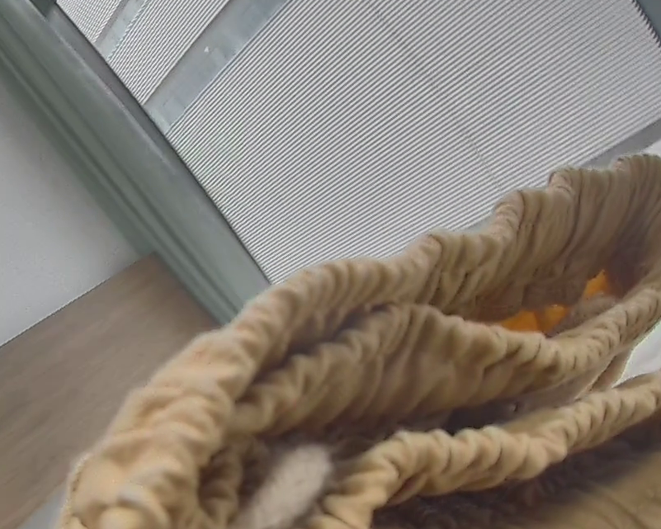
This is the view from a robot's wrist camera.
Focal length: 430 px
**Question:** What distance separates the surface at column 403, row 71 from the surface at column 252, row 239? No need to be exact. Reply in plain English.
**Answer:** The surface at column 252, row 239 lies at a distance from the surface at column 403, row 71 of about 72 centimetres.

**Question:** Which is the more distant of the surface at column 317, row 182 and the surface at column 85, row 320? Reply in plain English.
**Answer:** From the camera's viewpoint, the farther of the surface at column 317, row 182 and the surface at column 85, row 320 is the surface at column 317, row 182.

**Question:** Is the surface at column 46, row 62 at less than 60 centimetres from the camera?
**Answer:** no

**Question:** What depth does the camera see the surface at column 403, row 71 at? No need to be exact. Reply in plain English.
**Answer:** The surface at column 403, row 71 lies at roughly 117 centimetres from the camera.

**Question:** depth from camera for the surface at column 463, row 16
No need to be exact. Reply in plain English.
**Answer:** The scene depth at the surface at column 463, row 16 is 108 centimetres.

